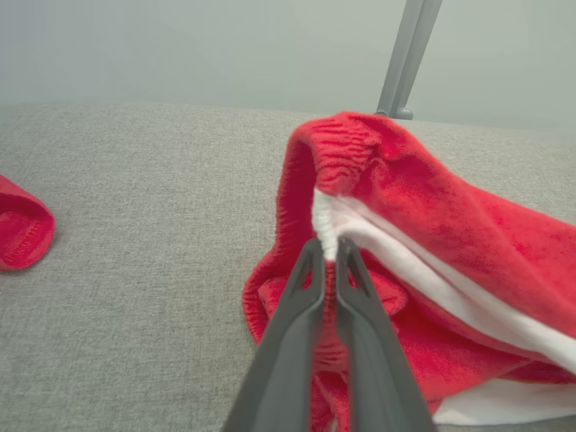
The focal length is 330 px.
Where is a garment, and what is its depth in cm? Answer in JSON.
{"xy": [562, 320], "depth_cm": 10.9}
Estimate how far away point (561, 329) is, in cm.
11.0
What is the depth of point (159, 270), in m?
0.179
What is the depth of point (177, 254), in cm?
18.8
